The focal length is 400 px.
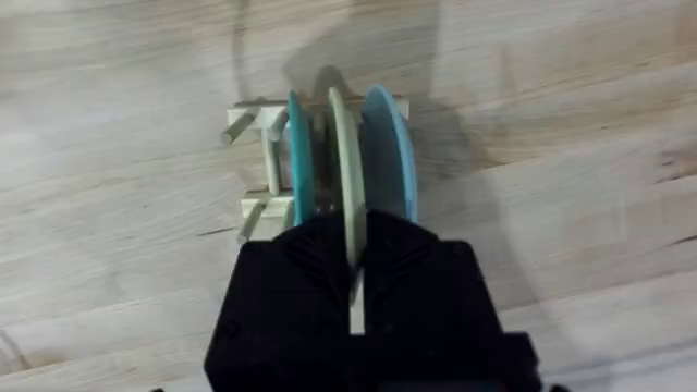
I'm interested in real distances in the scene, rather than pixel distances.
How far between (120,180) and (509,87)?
30.0 cm

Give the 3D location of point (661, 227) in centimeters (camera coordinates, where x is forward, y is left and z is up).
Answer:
(33.1, -25.7, -3.1)

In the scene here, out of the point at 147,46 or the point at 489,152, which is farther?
the point at 489,152

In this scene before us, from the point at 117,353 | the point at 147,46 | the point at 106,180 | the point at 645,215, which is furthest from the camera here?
the point at 117,353

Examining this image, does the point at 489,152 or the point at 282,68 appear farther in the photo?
the point at 489,152

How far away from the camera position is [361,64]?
0.281m

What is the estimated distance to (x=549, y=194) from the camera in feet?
1.044

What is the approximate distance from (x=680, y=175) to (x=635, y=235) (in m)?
0.057

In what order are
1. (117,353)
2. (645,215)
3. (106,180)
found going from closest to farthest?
1. (106,180)
2. (645,215)
3. (117,353)

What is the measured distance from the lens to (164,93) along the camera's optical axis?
0.284 m

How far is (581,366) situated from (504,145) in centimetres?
23.9

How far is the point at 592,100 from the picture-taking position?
0.964ft

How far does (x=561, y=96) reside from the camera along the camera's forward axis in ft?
0.959

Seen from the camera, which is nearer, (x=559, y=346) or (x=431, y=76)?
(x=431, y=76)

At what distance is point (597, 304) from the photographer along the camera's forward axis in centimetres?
35.5

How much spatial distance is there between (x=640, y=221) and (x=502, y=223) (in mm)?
116

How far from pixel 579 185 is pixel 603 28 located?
116mm

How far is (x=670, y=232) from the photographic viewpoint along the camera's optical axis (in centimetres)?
33.3

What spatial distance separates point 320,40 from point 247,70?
0.055 m

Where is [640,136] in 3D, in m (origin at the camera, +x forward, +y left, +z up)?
(0.304, -0.220, 0.041)

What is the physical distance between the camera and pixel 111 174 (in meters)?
0.303

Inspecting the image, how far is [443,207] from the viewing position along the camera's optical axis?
32.0 centimetres

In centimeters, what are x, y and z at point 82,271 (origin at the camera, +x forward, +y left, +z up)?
(33.1, 22.5, -6.8)
